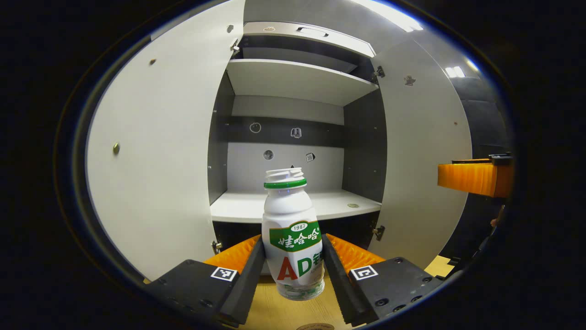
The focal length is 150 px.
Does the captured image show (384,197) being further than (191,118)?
Yes

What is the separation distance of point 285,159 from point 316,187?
0.624 feet

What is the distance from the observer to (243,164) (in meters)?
0.540

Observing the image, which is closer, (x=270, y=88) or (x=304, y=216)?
(x=304, y=216)

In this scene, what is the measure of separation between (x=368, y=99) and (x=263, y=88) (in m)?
0.398

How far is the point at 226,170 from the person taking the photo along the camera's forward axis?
52.3 cm

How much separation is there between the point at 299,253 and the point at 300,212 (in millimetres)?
41

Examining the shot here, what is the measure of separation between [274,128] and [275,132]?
22 mm

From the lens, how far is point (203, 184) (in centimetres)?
24.1

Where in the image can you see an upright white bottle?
[292,233]

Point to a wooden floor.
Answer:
(274, 311)

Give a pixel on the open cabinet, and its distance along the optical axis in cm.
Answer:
(293, 137), 57.2 cm

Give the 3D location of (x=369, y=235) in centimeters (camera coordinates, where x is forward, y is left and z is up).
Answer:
(38.8, -25.6, -25.8)

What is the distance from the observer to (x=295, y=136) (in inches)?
22.62

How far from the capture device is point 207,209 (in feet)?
0.827

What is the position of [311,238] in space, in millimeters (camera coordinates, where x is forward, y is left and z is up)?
(105, -16, -65)

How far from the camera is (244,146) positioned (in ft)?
1.753

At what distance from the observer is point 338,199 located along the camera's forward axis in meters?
0.465

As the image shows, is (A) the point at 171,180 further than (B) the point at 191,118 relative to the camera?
No

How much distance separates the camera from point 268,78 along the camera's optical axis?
0.400m
